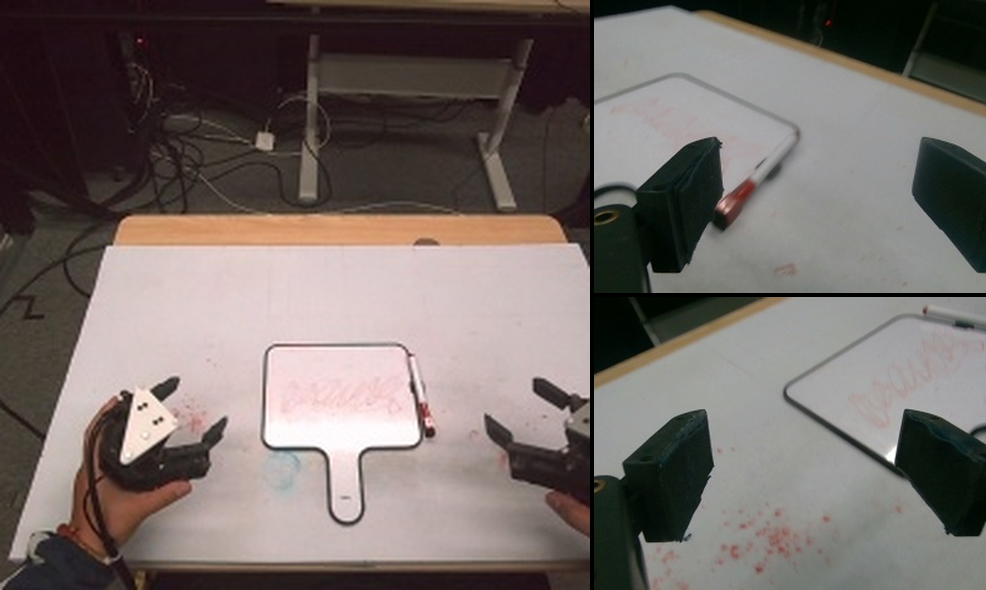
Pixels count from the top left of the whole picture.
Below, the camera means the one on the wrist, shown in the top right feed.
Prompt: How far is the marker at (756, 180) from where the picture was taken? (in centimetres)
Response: 23.2 cm

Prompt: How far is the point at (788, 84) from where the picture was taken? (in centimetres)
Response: 38.4 cm

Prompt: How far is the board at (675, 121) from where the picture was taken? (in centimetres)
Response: 28.4 cm

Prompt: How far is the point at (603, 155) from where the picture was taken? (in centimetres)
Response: 23.6 cm

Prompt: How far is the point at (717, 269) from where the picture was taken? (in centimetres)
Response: 17.6 cm

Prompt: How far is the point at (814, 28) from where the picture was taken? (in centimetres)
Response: 190.5 cm

